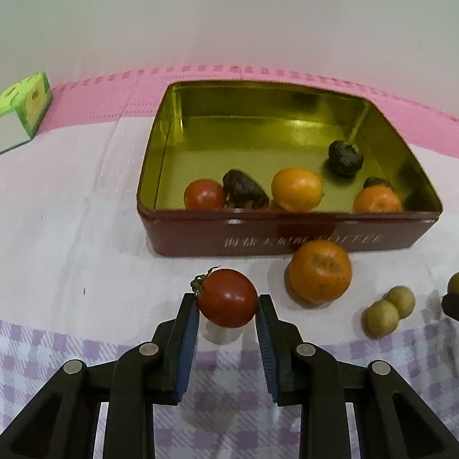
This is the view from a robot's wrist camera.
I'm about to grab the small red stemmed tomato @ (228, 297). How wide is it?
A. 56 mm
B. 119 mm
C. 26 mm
C
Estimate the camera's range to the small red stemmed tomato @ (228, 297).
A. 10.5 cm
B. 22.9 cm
A
